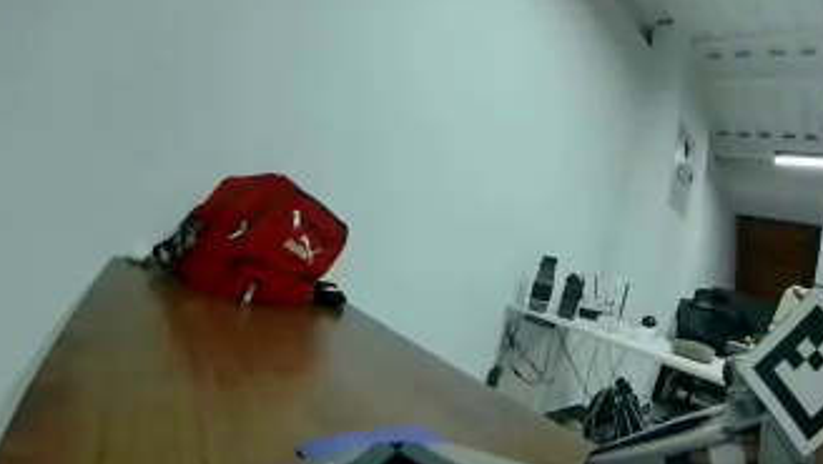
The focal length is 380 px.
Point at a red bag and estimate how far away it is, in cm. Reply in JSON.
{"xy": [259, 242], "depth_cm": 78.4}
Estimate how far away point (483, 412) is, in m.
0.473
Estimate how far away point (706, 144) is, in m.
2.419
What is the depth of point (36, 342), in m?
0.748
